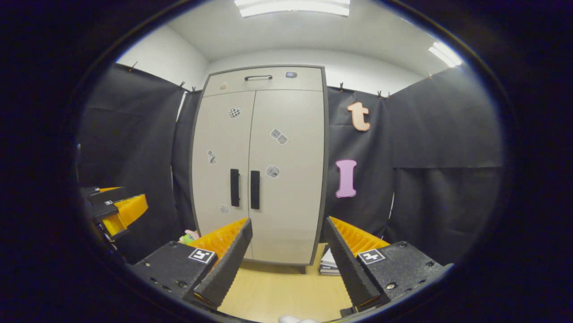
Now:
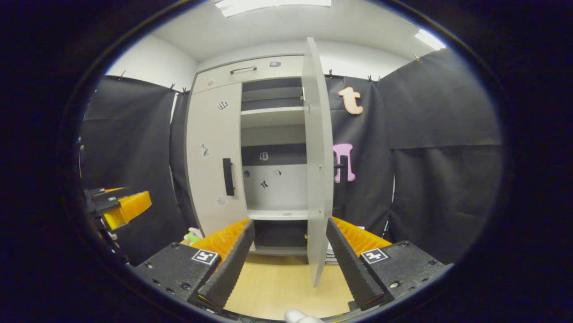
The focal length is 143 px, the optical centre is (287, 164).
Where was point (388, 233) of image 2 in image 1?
hidden
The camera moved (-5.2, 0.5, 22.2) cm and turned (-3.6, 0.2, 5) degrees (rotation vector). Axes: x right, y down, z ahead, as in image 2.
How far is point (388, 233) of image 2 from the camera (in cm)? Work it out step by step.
In image 1: hidden, so can't triangulate
Depth by eye ≈ 41.5 cm
